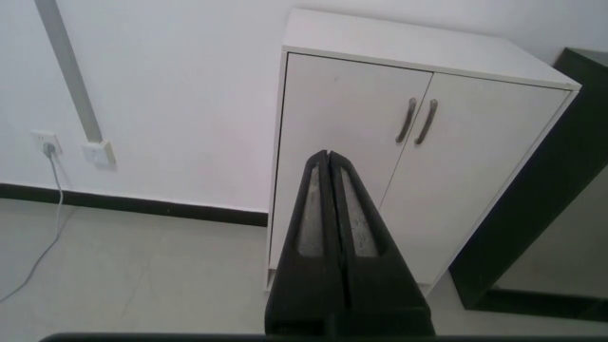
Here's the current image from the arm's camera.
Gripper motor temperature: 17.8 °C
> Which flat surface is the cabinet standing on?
Floor
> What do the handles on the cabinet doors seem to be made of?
The handles seem to be made of metal.
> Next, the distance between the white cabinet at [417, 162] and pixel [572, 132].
355 mm.
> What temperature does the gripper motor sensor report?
17.8 °C
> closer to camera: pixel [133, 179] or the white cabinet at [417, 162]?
The white cabinet at [417, 162].
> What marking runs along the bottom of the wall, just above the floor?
A dark horizontal strip runs along the bottom of the wall.
